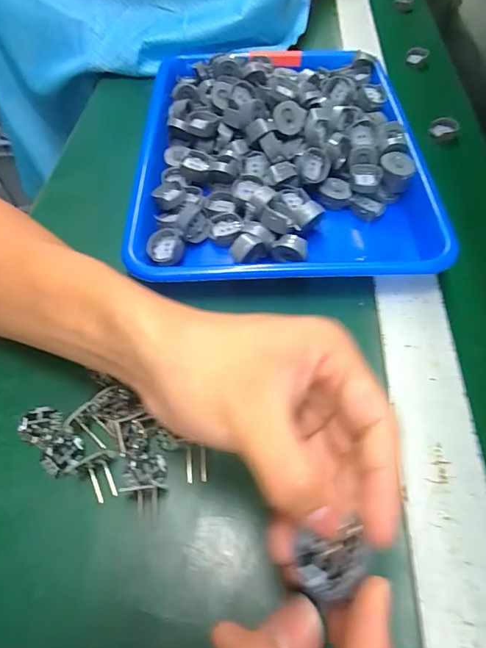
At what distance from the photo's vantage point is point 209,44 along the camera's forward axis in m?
0.489

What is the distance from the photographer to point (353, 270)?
0.297 meters

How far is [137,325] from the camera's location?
19.0 centimetres

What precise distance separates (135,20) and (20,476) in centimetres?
50.9

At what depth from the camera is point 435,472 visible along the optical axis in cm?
24.6

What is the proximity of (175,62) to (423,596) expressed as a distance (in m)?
0.533

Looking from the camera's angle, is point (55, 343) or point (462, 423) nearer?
point (55, 343)

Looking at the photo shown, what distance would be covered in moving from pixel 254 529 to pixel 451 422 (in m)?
0.137

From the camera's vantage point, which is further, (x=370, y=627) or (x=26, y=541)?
(x=26, y=541)

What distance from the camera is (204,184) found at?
1.186 ft

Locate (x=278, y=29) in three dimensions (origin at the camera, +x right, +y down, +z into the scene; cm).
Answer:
(4.4, -36.3, 49.7)

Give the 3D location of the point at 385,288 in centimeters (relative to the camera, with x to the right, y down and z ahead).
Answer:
(11.0, -2.8, 31.7)

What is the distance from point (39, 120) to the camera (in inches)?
23.64

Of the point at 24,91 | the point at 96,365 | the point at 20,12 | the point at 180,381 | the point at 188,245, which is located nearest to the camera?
the point at 180,381

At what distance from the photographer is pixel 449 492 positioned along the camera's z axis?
0.786 ft

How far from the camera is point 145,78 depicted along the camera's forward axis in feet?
1.620

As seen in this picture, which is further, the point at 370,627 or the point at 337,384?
the point at 337,384

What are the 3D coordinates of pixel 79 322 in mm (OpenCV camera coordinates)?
(-83, -1, 214)

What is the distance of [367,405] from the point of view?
6.58 inches

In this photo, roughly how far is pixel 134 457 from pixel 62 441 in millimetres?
47

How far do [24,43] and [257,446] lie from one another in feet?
1.971

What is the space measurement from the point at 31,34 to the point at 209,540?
58.3 cm

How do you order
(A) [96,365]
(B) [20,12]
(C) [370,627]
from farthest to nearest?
(B) [20,12], (A) [96,365], (C) [370,627]
